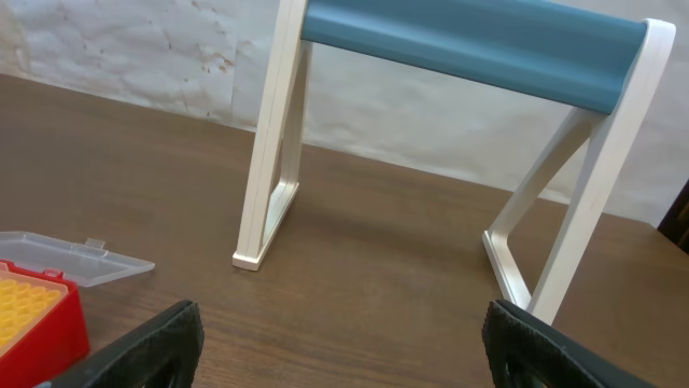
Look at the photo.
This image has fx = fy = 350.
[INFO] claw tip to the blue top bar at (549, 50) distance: 0.27 m.
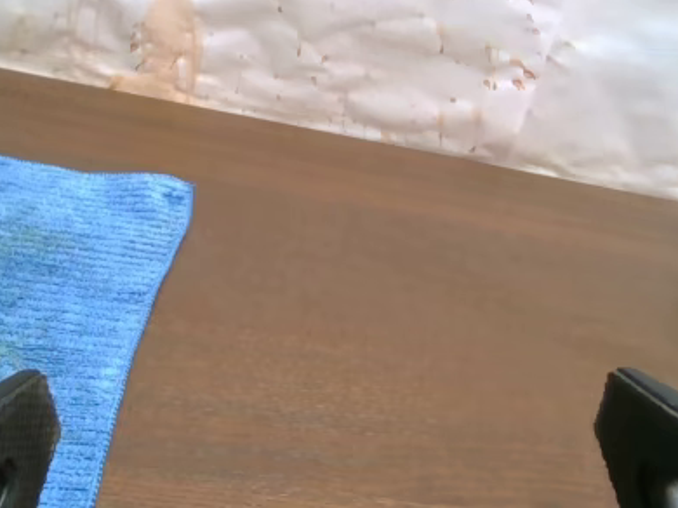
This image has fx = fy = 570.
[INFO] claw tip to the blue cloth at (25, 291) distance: 0.29 m.
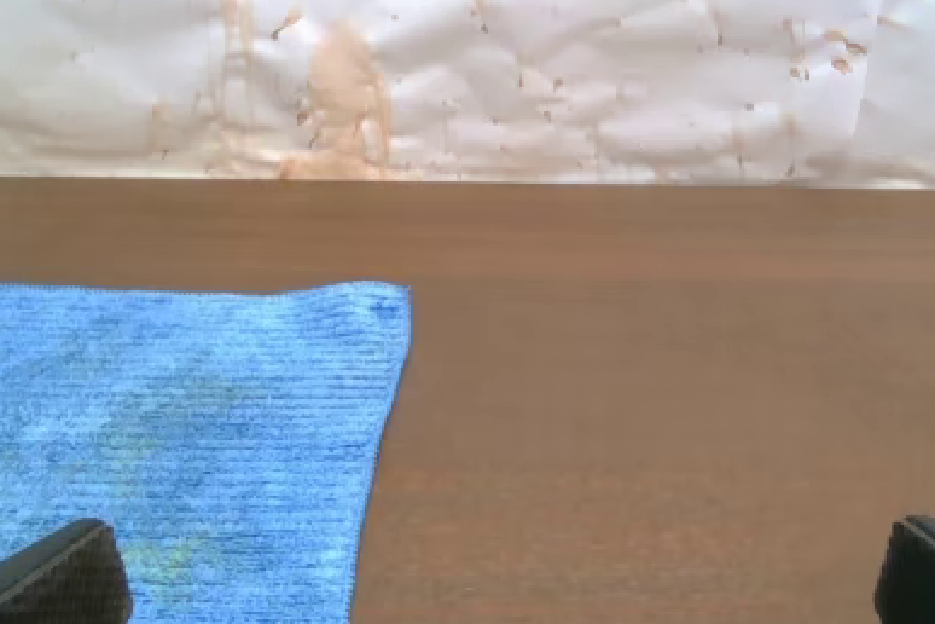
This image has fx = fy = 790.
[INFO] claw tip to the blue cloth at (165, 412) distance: 0.32 m.
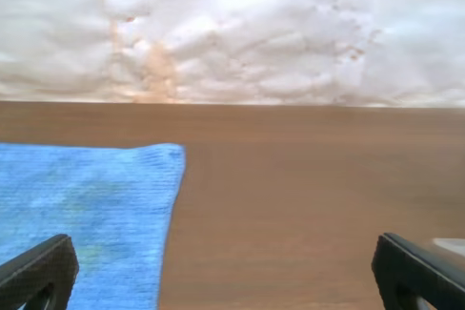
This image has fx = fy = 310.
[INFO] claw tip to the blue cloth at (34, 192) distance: 0.36 m.
